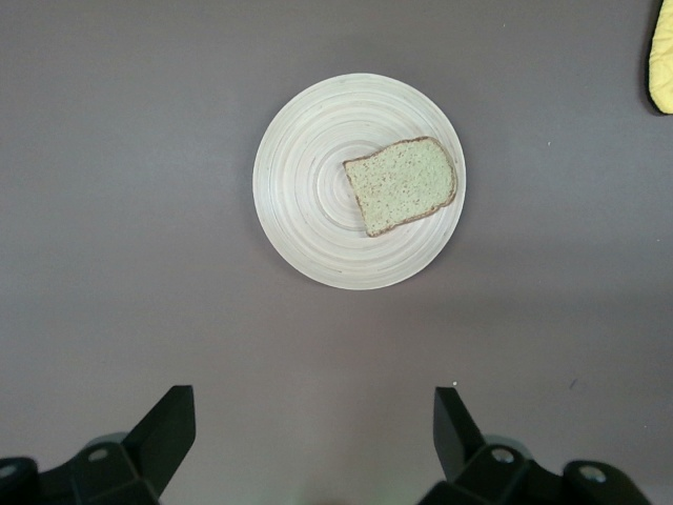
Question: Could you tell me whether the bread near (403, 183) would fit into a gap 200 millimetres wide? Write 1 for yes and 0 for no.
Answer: 1

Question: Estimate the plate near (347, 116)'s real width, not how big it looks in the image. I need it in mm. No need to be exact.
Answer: Around 301 millimetres.

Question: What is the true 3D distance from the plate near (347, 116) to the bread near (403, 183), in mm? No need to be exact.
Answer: Around 125 millimetres.

